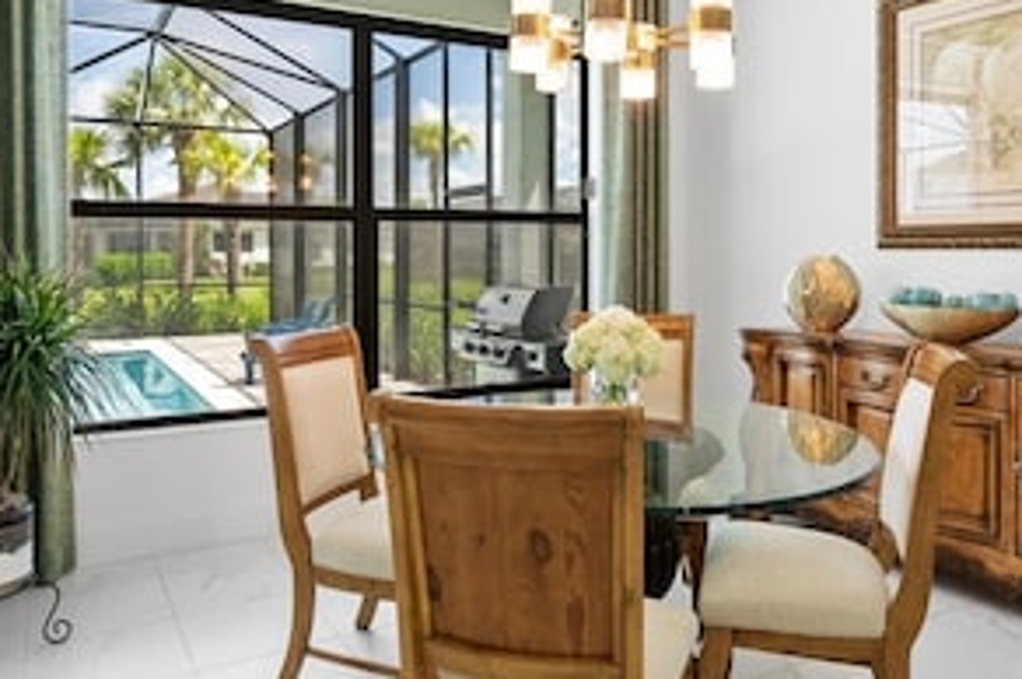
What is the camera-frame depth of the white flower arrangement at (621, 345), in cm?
205.5
